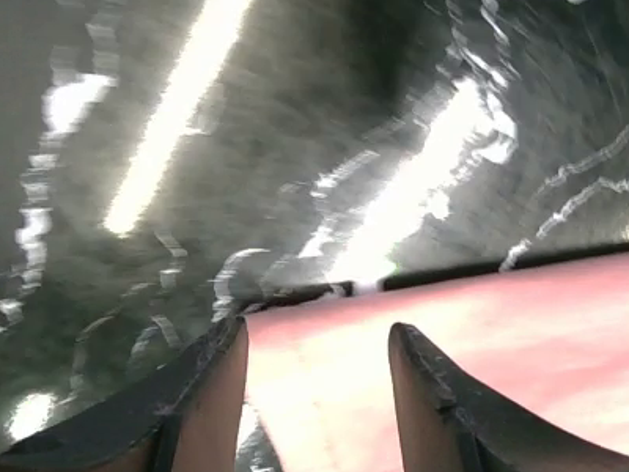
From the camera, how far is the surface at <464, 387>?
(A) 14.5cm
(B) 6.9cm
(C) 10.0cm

(C) 10.0cm

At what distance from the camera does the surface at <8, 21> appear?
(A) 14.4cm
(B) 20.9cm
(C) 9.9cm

(B) 20.9cm

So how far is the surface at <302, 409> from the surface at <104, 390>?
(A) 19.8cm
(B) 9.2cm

(B) 9.2cm

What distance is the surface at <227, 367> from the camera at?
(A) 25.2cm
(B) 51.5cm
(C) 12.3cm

(C) 12.3cm

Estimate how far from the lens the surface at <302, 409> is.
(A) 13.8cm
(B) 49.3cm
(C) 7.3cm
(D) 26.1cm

(D) 26.1cm

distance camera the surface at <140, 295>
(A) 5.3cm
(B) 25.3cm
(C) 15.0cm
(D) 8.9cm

(B) 25.3cm

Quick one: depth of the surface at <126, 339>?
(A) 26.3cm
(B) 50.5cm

(A) 26.3cm

